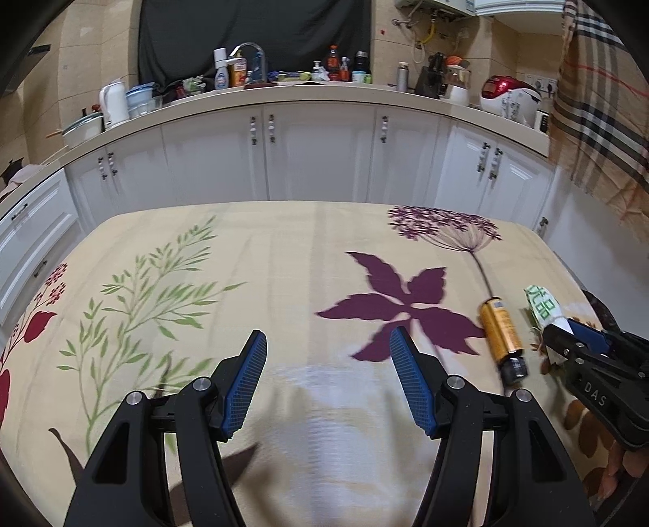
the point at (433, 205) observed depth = 115 cm
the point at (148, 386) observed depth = 13 cm
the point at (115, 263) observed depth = 22 cm
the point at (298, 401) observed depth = 13 cm
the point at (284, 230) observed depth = 27 cm
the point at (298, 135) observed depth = 86 cm
